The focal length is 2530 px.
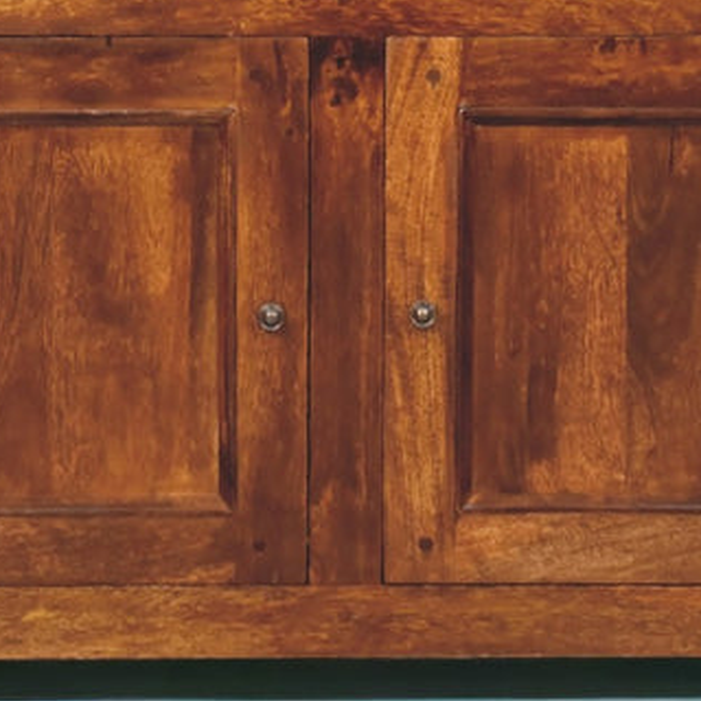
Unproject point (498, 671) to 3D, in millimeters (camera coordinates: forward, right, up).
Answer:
(2579, 149, -324)

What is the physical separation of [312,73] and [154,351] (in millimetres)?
295

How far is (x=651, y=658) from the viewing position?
8.40 ft

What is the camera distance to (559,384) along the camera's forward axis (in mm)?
2348

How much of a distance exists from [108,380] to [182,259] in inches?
5.2

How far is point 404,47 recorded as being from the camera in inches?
90.1

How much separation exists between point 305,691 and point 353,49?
2.14 ft

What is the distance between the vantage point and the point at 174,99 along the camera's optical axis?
229 centimetres

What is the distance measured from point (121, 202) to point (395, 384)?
0.30 metres

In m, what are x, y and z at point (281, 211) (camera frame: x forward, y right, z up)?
(2.31, -0.06, 0.13)

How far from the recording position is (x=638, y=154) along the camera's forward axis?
7.56 ft

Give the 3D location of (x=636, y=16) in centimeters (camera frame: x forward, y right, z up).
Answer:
(228, 26, 30)

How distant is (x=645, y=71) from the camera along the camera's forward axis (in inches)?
90.2

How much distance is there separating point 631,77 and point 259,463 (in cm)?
49

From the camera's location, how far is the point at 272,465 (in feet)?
7.73

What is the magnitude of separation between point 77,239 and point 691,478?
0.61 metres

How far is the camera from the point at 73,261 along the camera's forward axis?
91.2 inches

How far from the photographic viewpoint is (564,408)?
235 cm
